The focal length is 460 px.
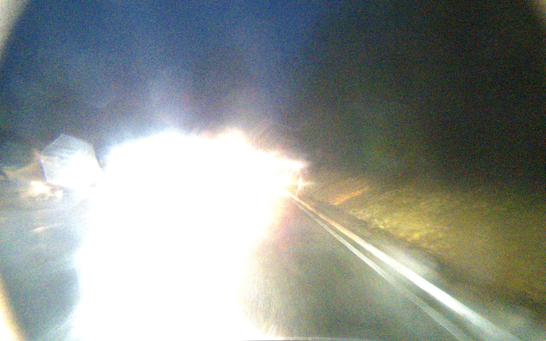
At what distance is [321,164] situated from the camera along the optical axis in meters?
56.5

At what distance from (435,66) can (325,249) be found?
35.3 ft

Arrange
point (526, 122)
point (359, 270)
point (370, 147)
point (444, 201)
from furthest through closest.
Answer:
point (370, 147) > point (526, 122) > point (444, 201) > point (359, 270)

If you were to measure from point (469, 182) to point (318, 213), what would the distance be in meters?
6.55

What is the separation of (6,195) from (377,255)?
14961 millimetres

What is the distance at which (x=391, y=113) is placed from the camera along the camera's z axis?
2503 cm

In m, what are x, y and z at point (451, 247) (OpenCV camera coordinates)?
(3.16, 1.38, 8.35)

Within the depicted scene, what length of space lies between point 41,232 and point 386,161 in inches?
714

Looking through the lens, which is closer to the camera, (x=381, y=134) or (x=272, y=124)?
(x=381, y=134)

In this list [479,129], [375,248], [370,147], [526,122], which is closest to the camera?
[375,248]

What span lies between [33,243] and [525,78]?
1324 cm

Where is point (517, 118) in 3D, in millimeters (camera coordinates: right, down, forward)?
(6339, -1226, 12102)

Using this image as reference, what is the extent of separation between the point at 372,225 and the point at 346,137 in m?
22.8

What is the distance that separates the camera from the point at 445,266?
23.6 feet

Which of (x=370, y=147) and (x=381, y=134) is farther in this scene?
(x=370, y=147)

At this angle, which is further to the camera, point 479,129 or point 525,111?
point 479,129

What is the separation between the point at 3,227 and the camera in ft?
37.1

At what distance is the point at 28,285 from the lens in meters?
5.99

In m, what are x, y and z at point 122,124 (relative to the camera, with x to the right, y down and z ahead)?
(-19.37, -5.15, 57.45)

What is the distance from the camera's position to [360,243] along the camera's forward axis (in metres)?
10.2

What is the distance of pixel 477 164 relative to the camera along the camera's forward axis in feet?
44.1

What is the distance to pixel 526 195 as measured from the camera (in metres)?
8.60

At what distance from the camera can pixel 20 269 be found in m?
6.91
